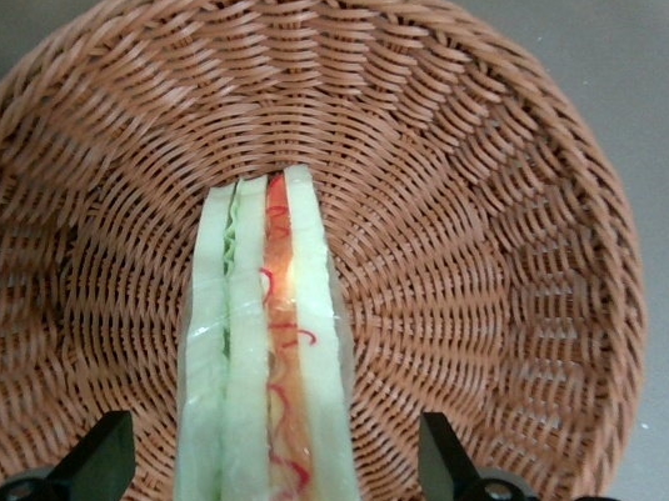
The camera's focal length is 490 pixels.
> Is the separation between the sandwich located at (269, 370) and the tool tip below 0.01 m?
no
